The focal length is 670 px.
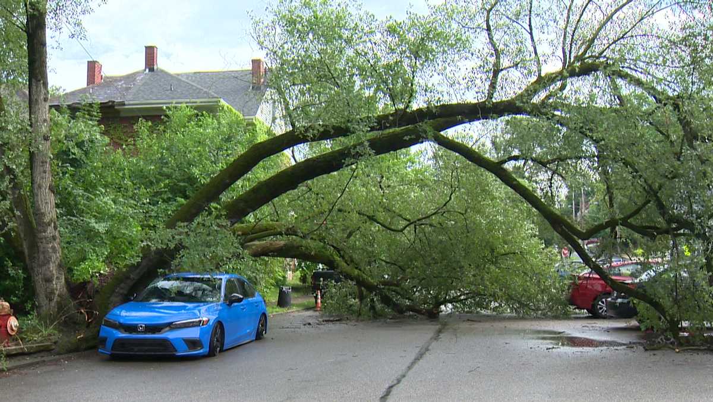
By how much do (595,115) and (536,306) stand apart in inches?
385

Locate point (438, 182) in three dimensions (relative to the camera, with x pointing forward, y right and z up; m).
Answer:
(17.30, 2.11, 0.48)

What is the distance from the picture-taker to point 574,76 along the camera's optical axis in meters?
11.0

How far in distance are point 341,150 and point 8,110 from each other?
233 inches

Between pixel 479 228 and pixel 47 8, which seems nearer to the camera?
pixel 47 8

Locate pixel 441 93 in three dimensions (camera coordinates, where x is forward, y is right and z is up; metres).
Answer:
(11.03, 1.39, 1.77)

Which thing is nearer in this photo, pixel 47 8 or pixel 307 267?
pixel 47 8

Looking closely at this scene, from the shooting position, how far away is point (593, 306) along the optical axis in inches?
728

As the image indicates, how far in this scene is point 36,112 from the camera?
38.7ft

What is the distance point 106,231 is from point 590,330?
10653 millimetres

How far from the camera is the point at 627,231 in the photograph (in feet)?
41.7

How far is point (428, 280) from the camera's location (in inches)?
717

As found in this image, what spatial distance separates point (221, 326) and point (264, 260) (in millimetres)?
7662

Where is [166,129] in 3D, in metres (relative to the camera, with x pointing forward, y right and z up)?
(24.09, -6.84, 2.55)

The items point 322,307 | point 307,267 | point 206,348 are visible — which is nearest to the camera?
point 206,348

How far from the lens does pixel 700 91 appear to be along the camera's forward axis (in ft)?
33.2

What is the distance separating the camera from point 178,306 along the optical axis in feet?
35.9

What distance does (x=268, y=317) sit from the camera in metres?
19.9

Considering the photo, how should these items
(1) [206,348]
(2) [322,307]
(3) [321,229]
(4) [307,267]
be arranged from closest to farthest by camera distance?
1. (1) [206,348]
2. (3) [321,229]
3. (2) [322,307]
4. (4) [307,267]

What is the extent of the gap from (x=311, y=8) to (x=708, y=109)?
6.38m

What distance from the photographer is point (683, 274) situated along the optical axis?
1124cm

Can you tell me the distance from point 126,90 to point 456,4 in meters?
22.0

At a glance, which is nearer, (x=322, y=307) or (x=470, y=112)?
(x=470, y=112)
